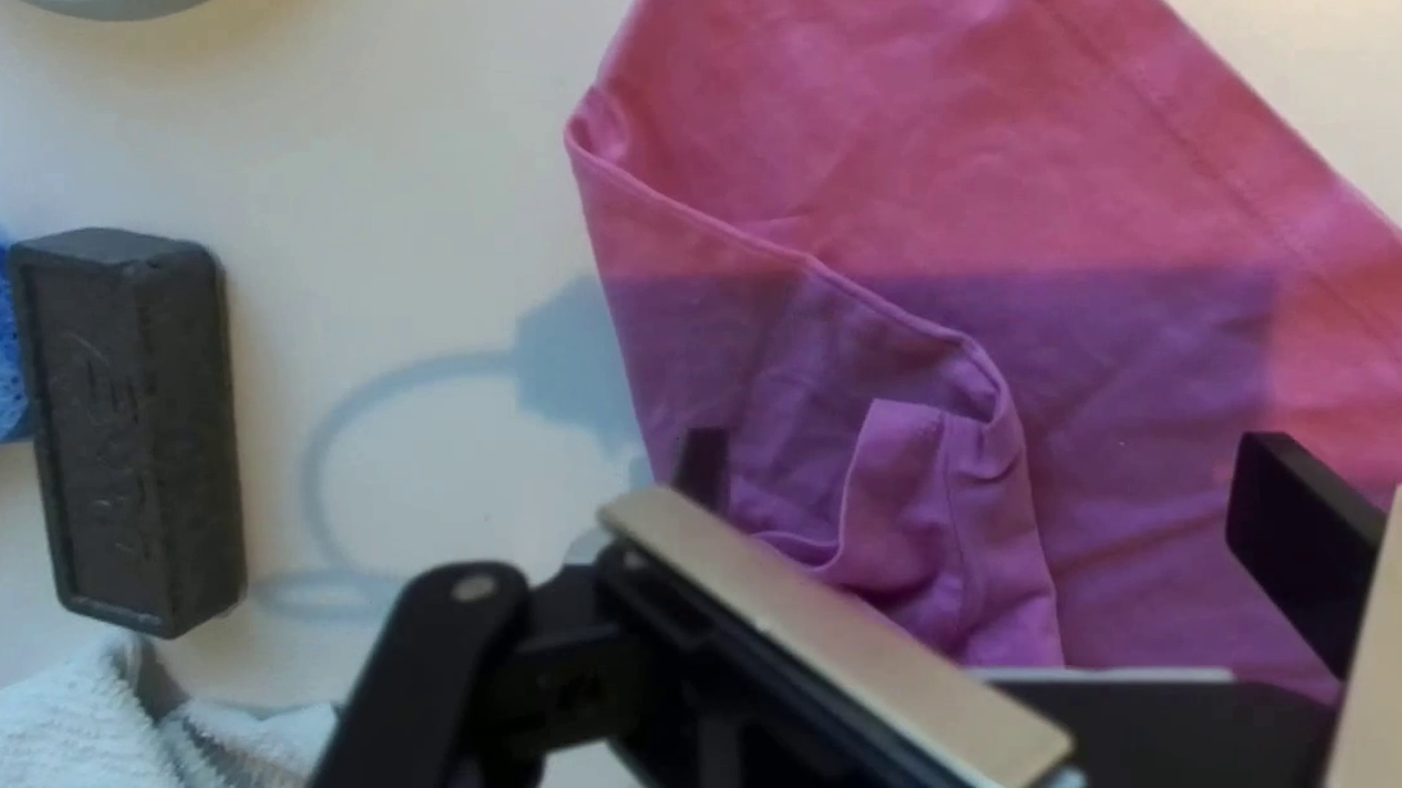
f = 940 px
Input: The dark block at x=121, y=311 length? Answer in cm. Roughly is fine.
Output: 13 cm.
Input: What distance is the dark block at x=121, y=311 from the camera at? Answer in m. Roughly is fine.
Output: 0.27 m.
